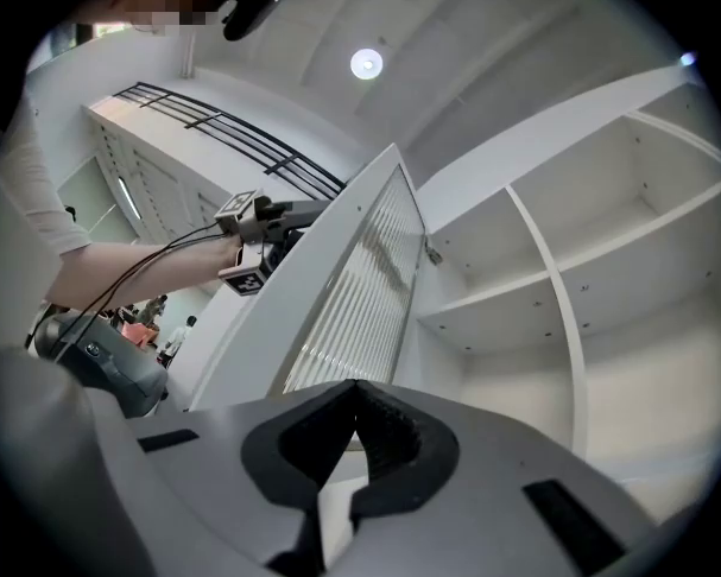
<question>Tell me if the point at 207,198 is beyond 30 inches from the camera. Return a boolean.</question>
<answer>True</answer>
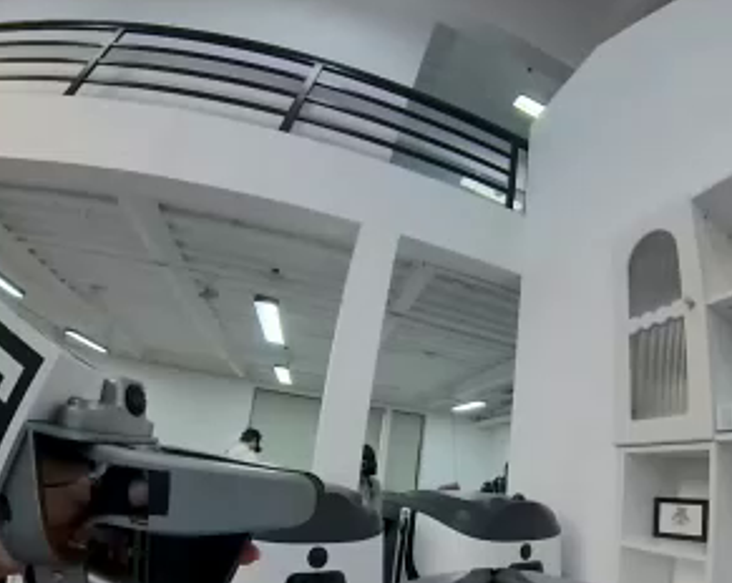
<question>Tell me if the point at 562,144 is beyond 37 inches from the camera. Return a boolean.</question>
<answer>True</answer>
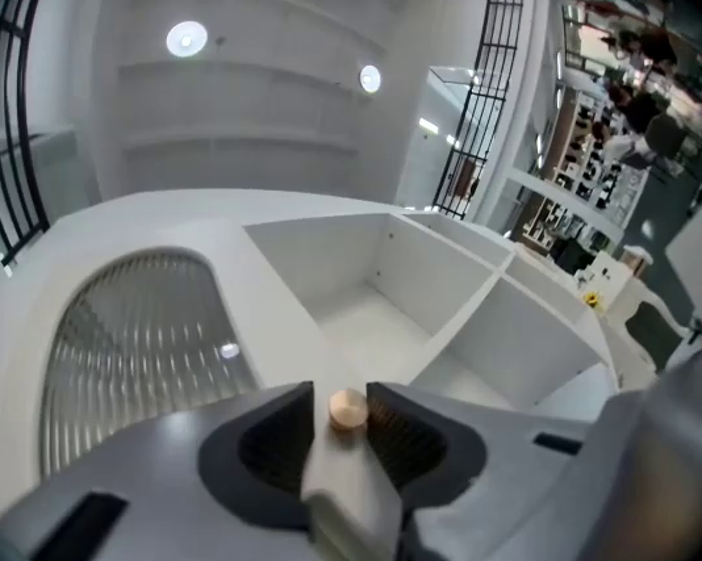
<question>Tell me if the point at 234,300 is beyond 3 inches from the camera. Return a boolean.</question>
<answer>True</answer>
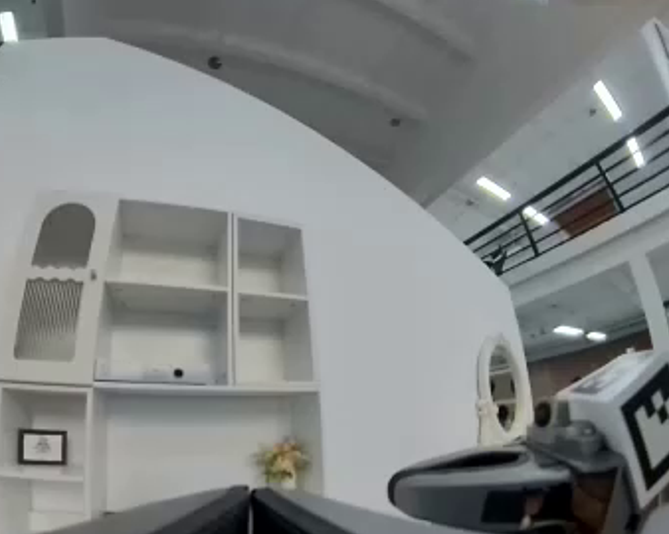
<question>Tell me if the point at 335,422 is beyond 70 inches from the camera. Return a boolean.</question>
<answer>False</answer>
